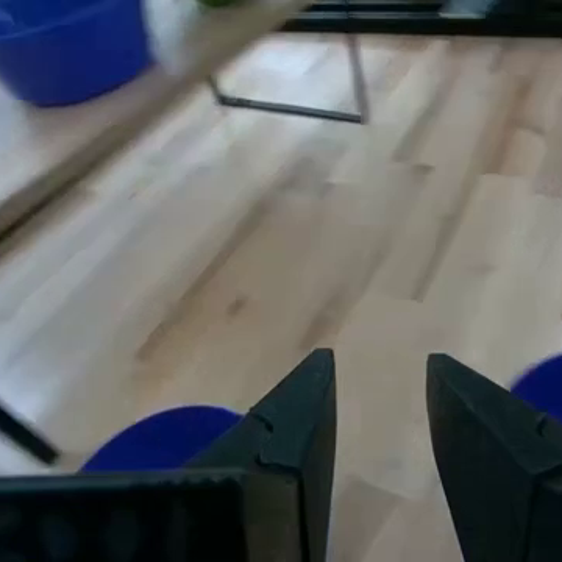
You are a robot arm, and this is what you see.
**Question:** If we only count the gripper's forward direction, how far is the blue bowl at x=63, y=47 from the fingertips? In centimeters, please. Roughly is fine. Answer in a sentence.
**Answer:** The axial distance from the jaws to the blue bowl at x=63, y=47 is 21 cm.

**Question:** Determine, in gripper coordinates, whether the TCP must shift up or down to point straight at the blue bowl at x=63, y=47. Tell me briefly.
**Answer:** Shift up.

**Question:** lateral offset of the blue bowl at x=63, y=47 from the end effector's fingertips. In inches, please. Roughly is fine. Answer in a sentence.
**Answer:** The sideways correction needed to align the end effector with the blue bowl at x=63, y=47 is 6 in to the left.

